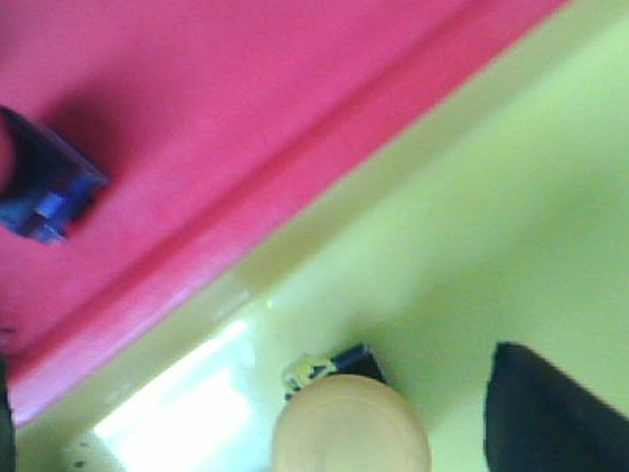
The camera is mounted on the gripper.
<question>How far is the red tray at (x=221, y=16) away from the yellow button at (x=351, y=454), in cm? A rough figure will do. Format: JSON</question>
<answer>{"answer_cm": 16}</answer>
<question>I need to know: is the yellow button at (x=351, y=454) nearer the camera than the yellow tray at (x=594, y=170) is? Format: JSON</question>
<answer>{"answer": true}</answer>
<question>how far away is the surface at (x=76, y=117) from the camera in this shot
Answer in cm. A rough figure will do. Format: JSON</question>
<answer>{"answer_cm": 27}</answer>
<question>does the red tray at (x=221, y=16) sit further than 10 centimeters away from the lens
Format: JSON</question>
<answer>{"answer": true}</answer>
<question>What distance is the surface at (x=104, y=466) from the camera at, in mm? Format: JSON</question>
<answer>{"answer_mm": 264}</answer>
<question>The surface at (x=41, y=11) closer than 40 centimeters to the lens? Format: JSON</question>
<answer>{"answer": true}</answer>
